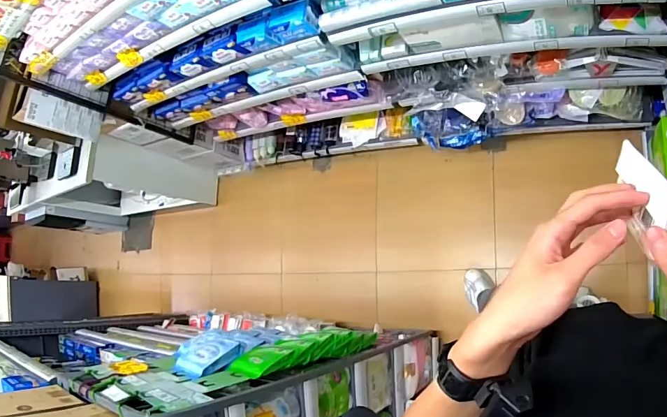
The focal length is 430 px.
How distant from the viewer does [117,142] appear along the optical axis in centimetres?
181.4

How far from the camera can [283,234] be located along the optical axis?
6.626 feet

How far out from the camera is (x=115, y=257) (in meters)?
2.786

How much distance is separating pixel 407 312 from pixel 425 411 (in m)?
1.315

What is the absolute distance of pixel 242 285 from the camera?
6.960ft

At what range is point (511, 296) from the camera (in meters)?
0.303

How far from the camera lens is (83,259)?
2829 millimetres

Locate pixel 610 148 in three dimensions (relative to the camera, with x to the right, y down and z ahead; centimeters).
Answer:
(100.9, -25.0, 136.3)

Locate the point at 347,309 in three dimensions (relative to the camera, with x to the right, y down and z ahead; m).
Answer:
(0.051, 0.420, 1.797)

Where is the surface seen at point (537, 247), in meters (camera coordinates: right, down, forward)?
(0.154, 0.029, 0.301)

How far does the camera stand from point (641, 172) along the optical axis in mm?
306

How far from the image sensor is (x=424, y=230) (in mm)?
1666

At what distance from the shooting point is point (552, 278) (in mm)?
284
